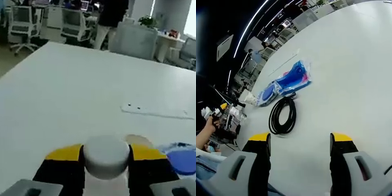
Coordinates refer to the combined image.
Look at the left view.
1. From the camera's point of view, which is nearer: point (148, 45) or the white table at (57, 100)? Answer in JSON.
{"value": "white table at (57, 100)"}
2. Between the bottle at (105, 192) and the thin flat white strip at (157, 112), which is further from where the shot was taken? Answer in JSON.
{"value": "thin flat white strip"}
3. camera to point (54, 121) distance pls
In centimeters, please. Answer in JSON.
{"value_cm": 39.1}
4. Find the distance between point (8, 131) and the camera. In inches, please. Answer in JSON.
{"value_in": 12.8}
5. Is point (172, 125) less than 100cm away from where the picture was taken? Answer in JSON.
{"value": true}
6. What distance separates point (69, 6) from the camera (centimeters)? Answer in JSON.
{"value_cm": 232.0}
